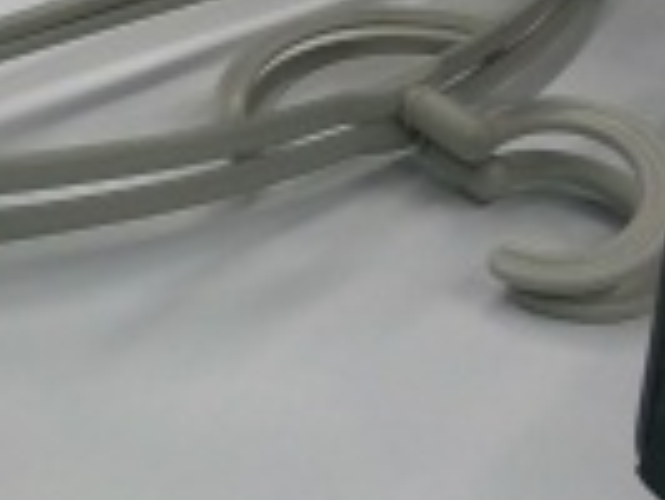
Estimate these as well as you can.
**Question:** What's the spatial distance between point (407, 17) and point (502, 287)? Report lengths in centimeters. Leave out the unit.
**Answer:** 11.2

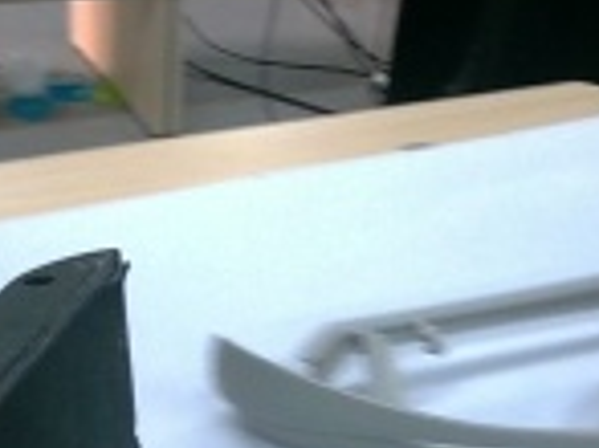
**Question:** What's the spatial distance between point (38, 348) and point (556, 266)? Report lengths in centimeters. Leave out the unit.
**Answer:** 44.8

